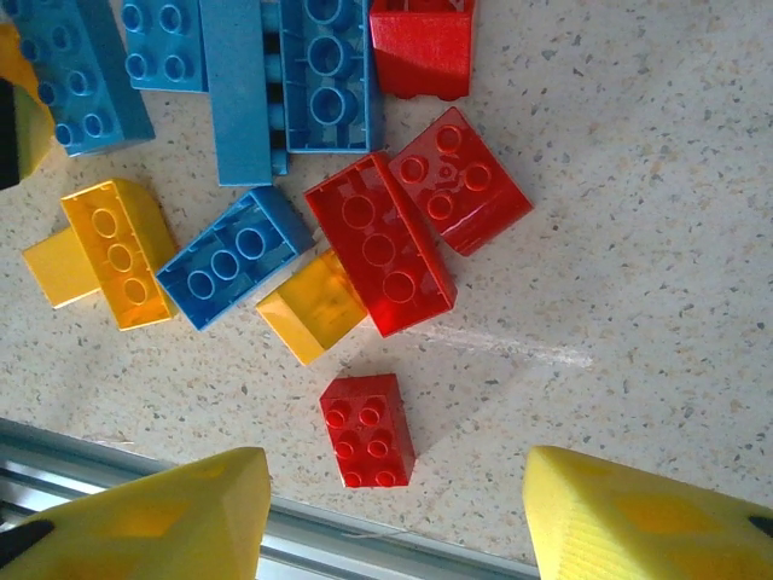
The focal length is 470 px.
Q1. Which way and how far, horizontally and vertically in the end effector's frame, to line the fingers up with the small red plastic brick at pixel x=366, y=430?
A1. 1.1 centimetres to the left, 7.4 centimetres down

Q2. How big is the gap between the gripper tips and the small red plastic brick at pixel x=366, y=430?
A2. 12.0 centimetres

